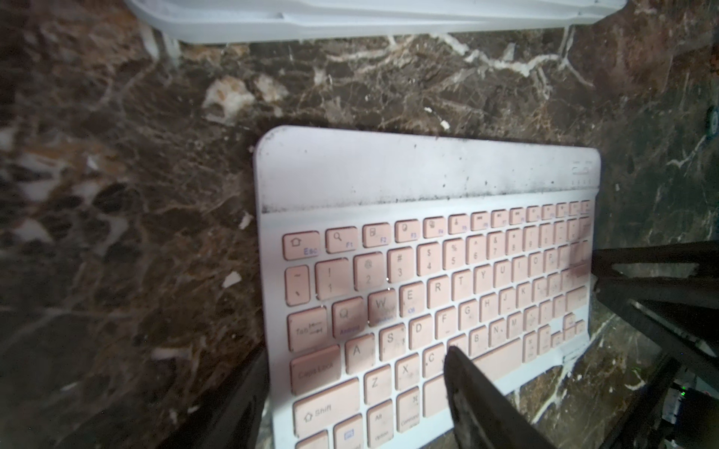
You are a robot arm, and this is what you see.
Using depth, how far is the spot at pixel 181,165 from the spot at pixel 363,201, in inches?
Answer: About 2.5 in
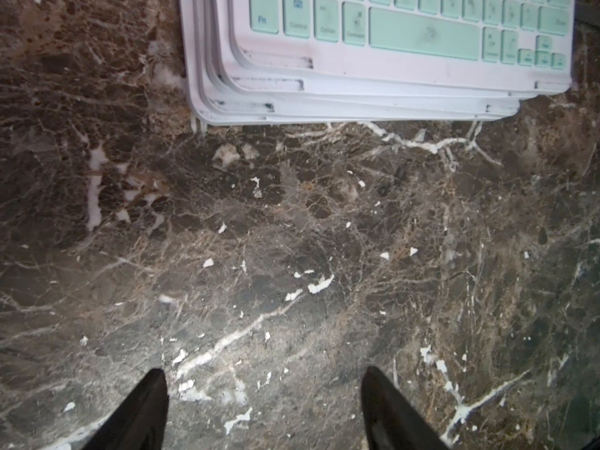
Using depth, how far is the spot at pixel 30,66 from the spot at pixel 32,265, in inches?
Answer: About 3.5 in
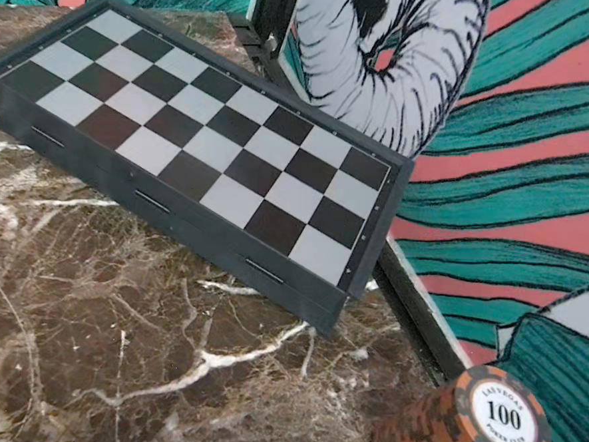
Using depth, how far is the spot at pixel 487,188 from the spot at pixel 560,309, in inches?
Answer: About 3.3 in
